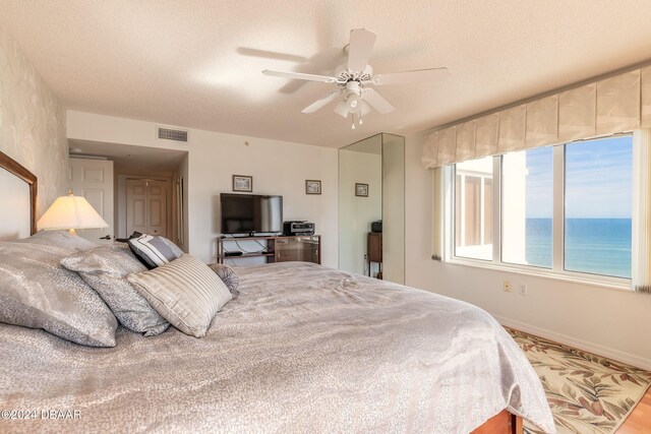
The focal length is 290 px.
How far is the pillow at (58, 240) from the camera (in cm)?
139.3
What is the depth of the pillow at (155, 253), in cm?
135.7
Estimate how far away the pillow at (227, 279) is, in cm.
166.4
